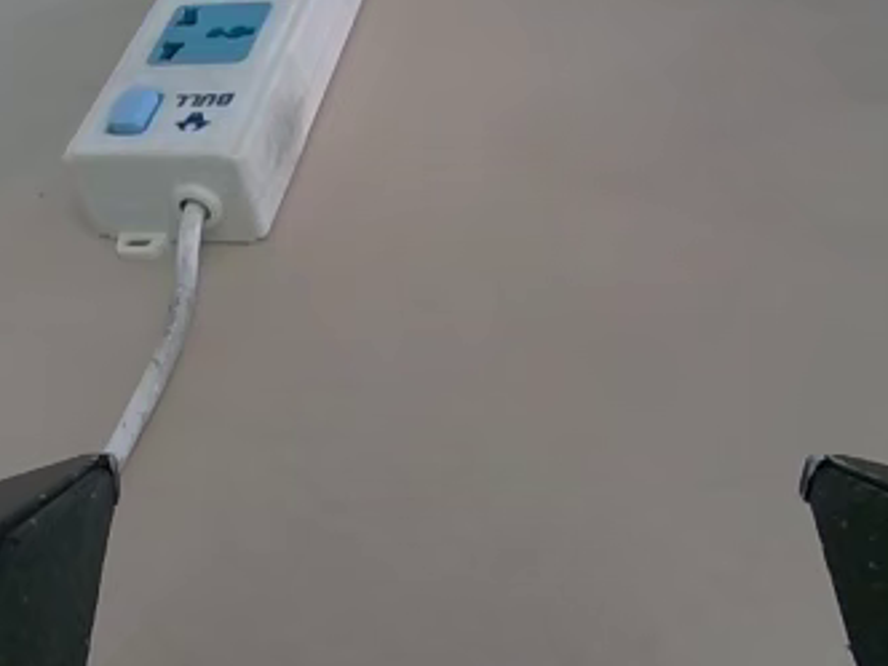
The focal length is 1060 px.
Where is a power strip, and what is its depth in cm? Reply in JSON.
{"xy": [204, 111], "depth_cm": 29.4}
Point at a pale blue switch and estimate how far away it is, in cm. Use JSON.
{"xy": [132, 111], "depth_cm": 29.6}
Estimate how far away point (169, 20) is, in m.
0.328
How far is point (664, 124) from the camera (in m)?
0.313
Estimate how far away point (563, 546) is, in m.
0.227
